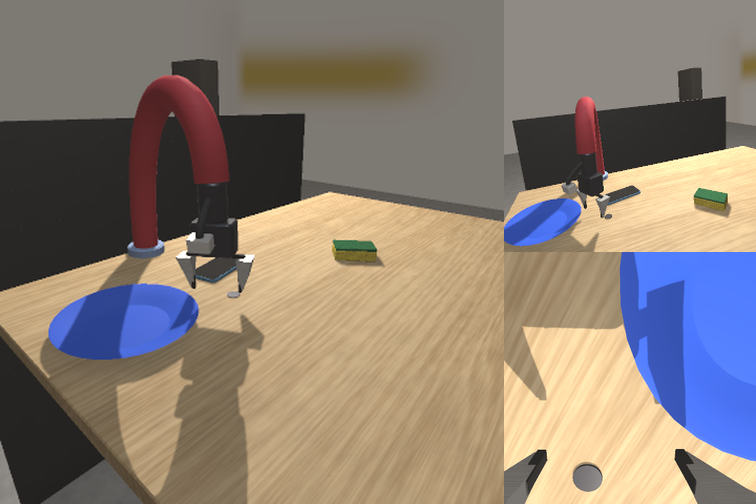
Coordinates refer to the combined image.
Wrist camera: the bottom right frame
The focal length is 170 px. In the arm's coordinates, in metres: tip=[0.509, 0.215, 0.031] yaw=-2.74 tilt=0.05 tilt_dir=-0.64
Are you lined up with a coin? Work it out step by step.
Coin: pixel (587, 477)
Spot straight below the gripper: (612, 433)
Error right in the picture ≈ -0.020 m
Error up in the picture ≈ -0.040 m
Picture right, in the arm's axes = (cos(yaw), sin(yaw)) = (cos(-2.74), sin(-2.74)) = (-0.920, -0.391)
Picture up, in the arm's axes = (-sin(yaw), cos(yaw)) = (0.391, -0.920)
Move = error right × picture right + error up × picture up = -0.020 × (-0.920, -0.391) + (-0.040) × (0.391, -0.920) = (0.003, 0.045) m
Target = tip + move = (0.509, 0.215) + (0.003, 0.045) = (0.512, 0.260) m
Length of the move = √(0.003² + 0.045²) = 0.045 m
Lined up (within 0.02 m)? 0.045 ≥ 0.02, so no
